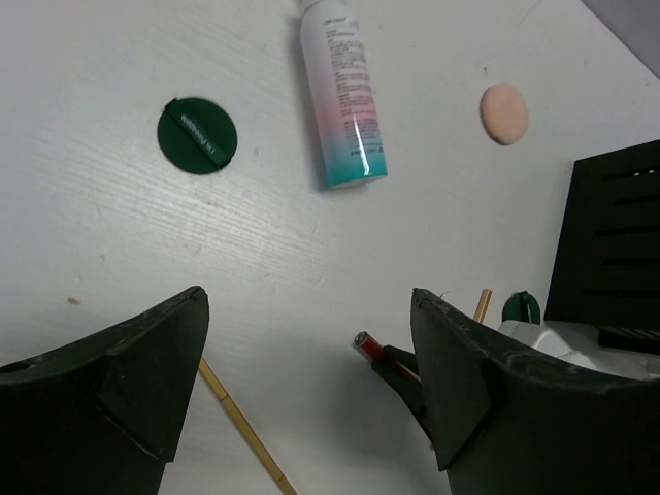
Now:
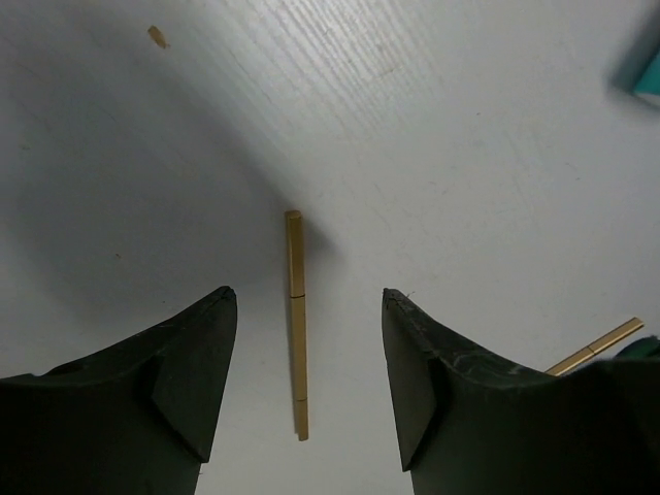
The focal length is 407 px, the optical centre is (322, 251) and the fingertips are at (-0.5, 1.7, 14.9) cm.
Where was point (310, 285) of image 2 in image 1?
[227, 386]
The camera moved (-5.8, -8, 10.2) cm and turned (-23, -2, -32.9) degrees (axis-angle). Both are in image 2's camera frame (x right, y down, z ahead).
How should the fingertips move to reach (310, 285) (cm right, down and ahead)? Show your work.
In image 1: (227, 386)
Lens distortion: small
Corrected for the turn = (227, 386) rotated by (23, 2, 32.9) degrees = (232, 160)
Parallax in y = 160 - 285 = -125 px
Pixels from centre = 160 - 251 = -91 px
Depth = (focal length * move down - pixels from centre * move ahead) / parallax = (407 * (-8) - (-91) * 10.2) / (-125) = (-3256 - (-928.2)) / (-125) = -2327.8 / (-125) = 18.6 cm
Right of the camera = (x - centre x) * depth / focal length = (310 - 322) * 18.6 / 407 = -0.5 cm
Down from the camera = (y - centre y) * depth / focal length = (285 - 251) * 18.6 / 407 = 1.6 cm
Offset = (right, down, depth) - fingertips = (-0.5, 1.6, 18.6) - (-0.5, 1.7, 14.9) = (0.0, -0.1, 3.7) cm
Between the fingers? no
